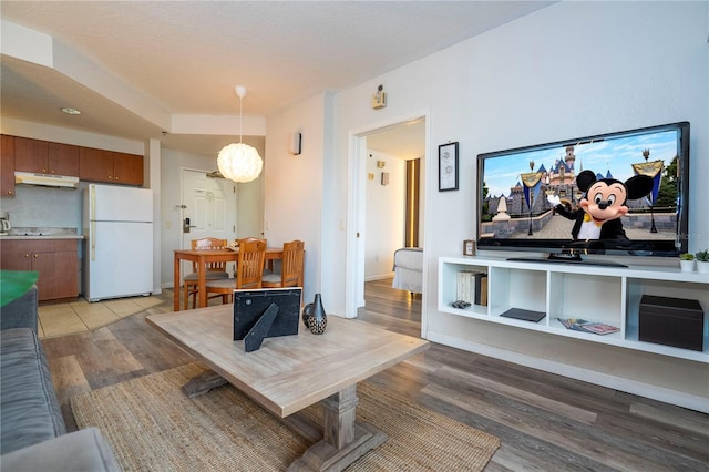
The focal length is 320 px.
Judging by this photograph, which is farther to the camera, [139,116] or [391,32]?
[139,116]

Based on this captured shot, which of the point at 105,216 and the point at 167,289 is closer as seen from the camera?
the point at 105,216

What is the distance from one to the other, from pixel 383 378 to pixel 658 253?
173cm

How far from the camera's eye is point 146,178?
4969 millimetres

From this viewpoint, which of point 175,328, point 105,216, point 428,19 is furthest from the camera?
point 105,216

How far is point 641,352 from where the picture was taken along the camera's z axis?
75.2 inches

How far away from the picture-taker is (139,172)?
5004mm

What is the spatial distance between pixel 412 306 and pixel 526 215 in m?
2.17

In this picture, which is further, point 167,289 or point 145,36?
point 167,289

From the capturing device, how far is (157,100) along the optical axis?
403 centimetres

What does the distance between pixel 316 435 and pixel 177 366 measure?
4.36ft

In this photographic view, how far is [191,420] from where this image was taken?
1614 mm

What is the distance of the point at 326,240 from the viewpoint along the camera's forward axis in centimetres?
377

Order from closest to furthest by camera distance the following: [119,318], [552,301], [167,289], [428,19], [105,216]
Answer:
1. [552,301]
2. [428,19]
3. [119,318]
4. [105,216]
5. [167,289]

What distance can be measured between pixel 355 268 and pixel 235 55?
2.40 metres

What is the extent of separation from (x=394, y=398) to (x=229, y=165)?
9.42 ft

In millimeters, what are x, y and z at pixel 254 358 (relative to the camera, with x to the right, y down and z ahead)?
(-400, 488, 1288)

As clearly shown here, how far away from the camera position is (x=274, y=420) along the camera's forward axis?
162 centimetres

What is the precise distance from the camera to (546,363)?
88.4 inches

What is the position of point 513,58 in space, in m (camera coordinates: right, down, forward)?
(1.18, -1.32, 2.40)

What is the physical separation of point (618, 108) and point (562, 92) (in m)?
0.35

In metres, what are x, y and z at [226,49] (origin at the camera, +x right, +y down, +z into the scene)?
(-1.13, -1.64, 2.84)

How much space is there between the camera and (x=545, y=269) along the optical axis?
6.40 ft
